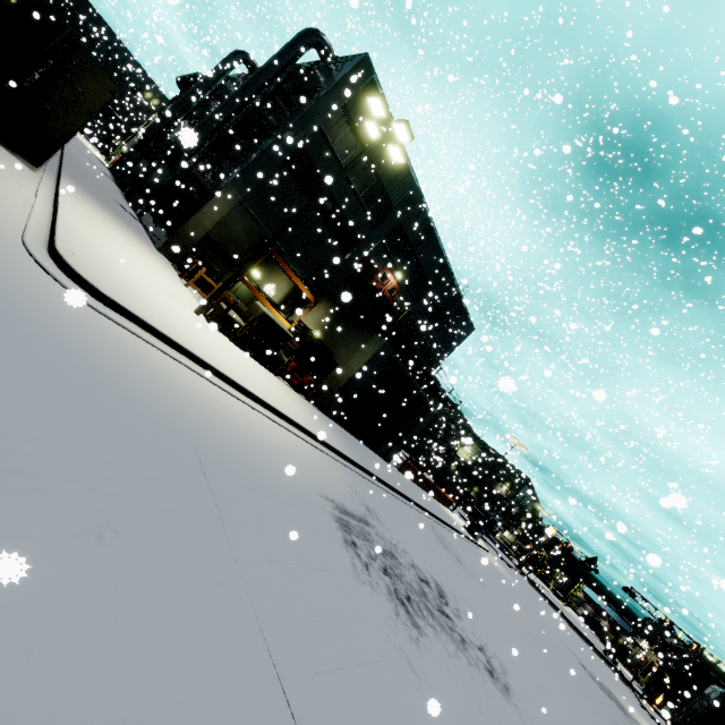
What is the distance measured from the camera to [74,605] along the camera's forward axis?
2488 mm

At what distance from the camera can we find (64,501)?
3078 mm

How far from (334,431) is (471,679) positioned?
1093 cm

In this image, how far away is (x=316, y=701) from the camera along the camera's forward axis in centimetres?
350

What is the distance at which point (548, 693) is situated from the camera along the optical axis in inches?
429

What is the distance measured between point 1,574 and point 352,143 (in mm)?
24184

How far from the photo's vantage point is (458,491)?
55.8 m

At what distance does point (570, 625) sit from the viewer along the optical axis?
46969 millimetres

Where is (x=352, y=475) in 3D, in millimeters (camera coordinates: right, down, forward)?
(-363, 4249, 13664)

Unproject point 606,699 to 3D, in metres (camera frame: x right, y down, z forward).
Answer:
(13.37, 18.46, 19.86)

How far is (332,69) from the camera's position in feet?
69.2

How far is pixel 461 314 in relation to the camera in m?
35.0

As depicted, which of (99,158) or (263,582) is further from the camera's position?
(99,158)

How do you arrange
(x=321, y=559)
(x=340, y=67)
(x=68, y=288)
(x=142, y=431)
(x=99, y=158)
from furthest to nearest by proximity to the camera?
(x=99, y=158), (x=340, y=67), (x=68, y=288), (x=321, y=559), (x=142, y=431)

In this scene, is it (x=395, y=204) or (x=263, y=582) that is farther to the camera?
(x=395, y=204)

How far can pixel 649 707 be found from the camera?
130 ft

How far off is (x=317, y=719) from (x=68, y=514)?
2.89m

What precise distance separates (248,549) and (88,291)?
584 cm

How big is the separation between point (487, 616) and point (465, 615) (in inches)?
122

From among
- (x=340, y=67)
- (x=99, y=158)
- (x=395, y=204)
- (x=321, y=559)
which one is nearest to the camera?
(x=321, y=559)

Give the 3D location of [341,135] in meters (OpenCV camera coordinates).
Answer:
(-1.19, -12.88, 20.56)

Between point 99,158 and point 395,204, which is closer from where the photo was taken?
point 395,204

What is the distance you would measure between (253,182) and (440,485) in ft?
170
